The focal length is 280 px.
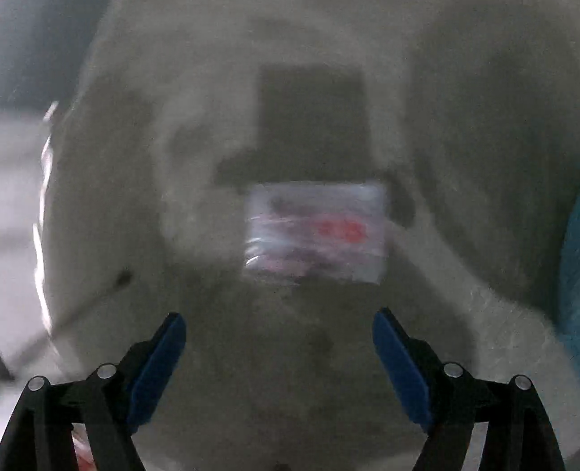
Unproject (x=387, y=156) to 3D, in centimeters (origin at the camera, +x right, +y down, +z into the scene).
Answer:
(5.8, -4.7, 15.4)

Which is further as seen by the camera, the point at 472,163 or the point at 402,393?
the point at 472,163

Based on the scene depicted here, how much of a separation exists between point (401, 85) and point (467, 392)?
0.569 feet

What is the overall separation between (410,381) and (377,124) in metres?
0.14

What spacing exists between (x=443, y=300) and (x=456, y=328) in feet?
0.07

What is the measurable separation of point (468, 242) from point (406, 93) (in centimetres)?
10.3

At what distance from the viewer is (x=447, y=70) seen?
0.15m

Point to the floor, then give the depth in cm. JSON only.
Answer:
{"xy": [481, 149], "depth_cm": 14.3}

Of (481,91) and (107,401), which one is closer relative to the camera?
(107,401)

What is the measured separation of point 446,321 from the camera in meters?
0.15

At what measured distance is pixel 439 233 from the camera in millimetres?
151

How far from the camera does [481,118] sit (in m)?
0.14

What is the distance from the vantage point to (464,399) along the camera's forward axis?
0.177 ft

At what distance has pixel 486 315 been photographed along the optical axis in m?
0.14

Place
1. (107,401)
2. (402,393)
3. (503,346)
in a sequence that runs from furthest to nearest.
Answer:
(503,346) > (402,393) > (107,401)

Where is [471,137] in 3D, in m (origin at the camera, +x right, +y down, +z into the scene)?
(0.120, -0.065, 0.145)

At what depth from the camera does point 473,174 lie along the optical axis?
145mm

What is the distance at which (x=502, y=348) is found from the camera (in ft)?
0.45

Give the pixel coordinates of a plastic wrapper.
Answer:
(316,234)
